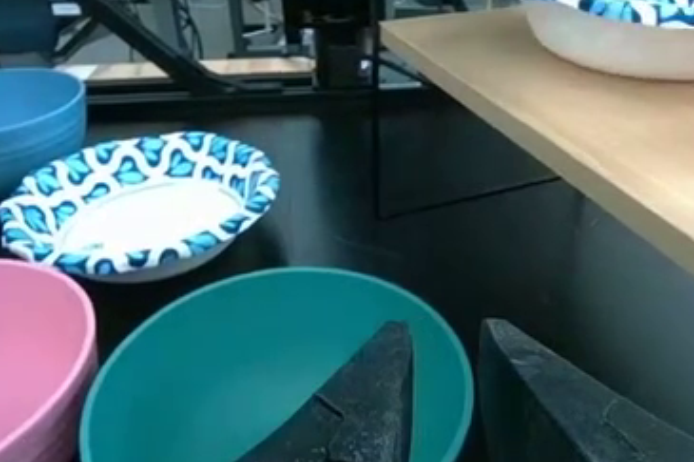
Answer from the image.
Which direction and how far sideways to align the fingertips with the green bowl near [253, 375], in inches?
Left 3in.
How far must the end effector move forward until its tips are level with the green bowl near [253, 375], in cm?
Roughly 17cm.
